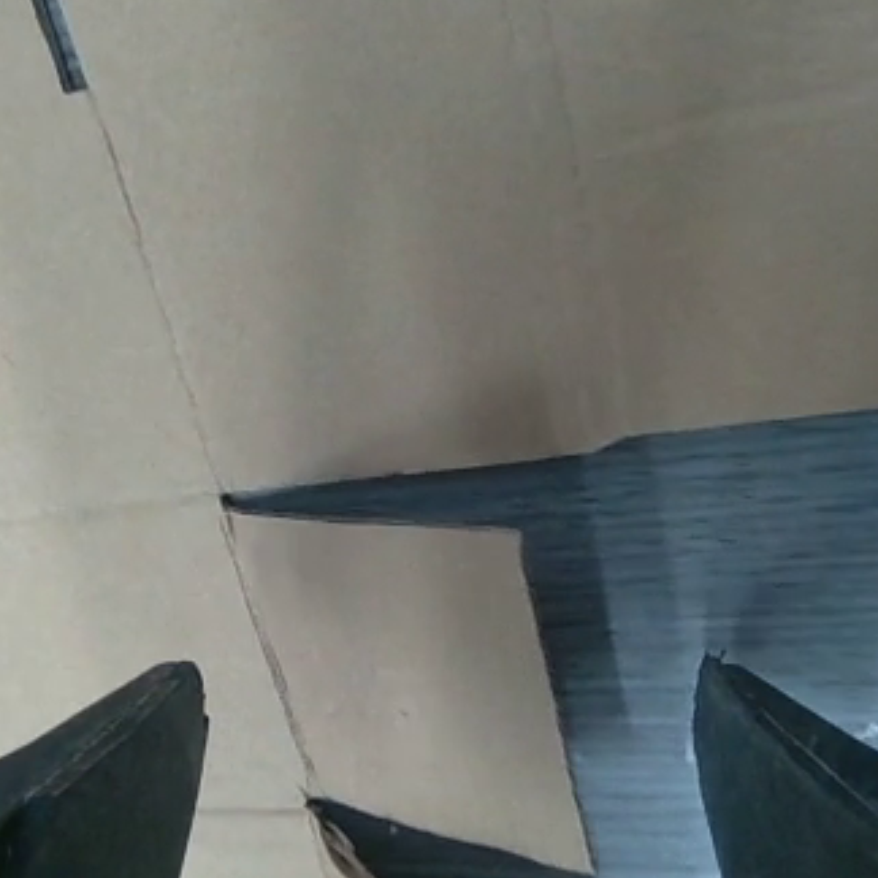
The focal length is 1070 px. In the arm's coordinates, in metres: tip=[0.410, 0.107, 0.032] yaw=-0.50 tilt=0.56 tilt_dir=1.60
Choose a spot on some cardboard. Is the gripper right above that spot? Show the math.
Cardboard: at (424, 180)
Going straight down, the gripper lands at: (475, 623)
Offset right in the image ≈ -0.006 m
Offset up in the image ≈ 0.065 m
Image right, in the arm's axes = (cos(yaw), sin(yaw)) = (cos(-0.50), sin(-0.50)) = (0.878, -0.479)
Image up, in the arm's axes = (-sin(yaw), cos(yaw)) = (0.479, 0.878)
Move = offset right * image right + offset up * image up = -0.006 * (0.878, -0.479) + 0.065 * (0.479, 0.878) = (0.026, 0.060) m
Target = tip + move = (0.410, 0.107) + (0.026, 0.060) = (0.436, 0.167) m
Distance to move = sqrt(0.026^2 + 0.060^2) = 0.065 m
Lined up (within 0.02 m)? 0.065 >= 0.02, so no
